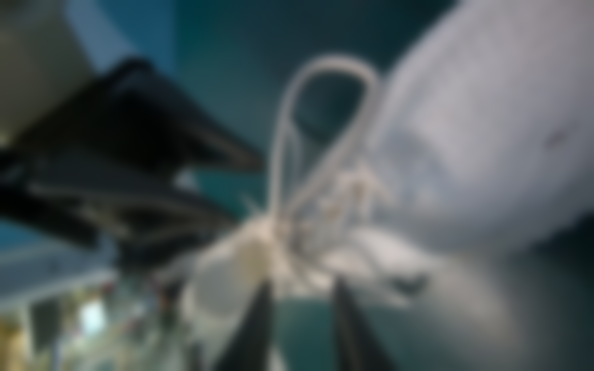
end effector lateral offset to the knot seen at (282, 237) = 0.7 cm to the left.
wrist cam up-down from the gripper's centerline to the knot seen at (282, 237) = 0.9 cm up.
